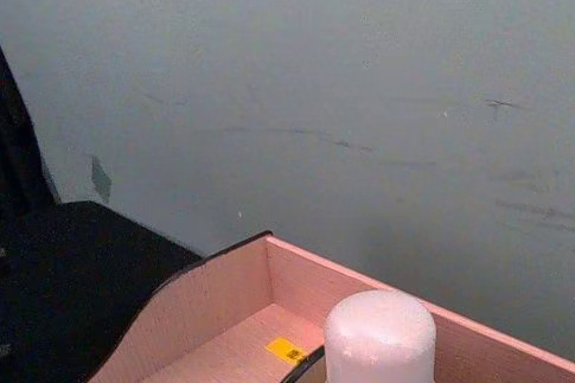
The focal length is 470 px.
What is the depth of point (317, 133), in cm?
37.5
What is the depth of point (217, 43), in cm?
40.6
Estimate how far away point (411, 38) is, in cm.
28.9
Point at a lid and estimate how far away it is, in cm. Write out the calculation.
Position in the image: (379, 333)
Opposite edges: (325, 353), (433, 353)
Size in pixels = 433 - 325 = 108 px
Physical size: about 3.4 cm
Distance from the camera = focal length * physical size / size in pixels = 470 * 3.4 / 108 = 14.8 cm
